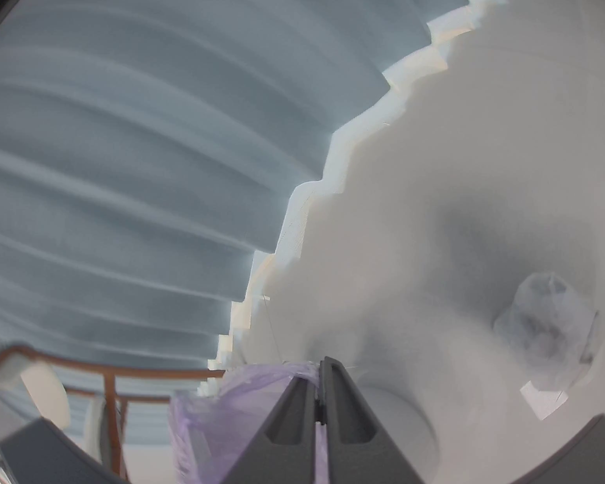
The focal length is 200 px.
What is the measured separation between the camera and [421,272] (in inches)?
8.67

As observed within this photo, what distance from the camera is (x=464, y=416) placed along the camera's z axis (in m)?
0.12

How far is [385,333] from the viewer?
234mm

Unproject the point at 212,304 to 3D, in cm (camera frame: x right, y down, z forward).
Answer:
(-29.2, 19.5, 60.6)

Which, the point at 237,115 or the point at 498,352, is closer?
the point at 498,352

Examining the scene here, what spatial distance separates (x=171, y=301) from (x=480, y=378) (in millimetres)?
694

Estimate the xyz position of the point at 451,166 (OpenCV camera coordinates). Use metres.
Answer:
(0.192, -0.104, 0.217)

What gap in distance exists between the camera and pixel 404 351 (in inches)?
8.07

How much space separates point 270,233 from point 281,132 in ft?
0.73

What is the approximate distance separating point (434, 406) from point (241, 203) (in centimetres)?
48.6

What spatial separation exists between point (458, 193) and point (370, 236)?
141 mm

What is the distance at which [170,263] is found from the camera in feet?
1.48

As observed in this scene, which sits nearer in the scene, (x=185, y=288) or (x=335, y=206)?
(x=335, y=206)

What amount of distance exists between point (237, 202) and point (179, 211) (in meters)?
0.12

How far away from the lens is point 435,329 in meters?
0.18

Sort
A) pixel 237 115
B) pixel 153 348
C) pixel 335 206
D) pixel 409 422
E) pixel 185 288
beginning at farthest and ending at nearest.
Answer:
pixel 153 348 > pixel 185 288 > pixel 335 206 > pixel 237 115 > pixel 409 422

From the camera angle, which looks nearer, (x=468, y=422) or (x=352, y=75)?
(x=468, y=422)

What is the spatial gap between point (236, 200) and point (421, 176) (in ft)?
1.19

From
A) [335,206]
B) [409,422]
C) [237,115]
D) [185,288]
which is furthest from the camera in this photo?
[185,288]

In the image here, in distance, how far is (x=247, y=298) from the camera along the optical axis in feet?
2.07

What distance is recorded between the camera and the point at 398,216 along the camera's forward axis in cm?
27.0

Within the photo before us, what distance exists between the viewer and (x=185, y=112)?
0.30m

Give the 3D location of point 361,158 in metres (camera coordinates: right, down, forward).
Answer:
(0.111, -0.164, 0.368)
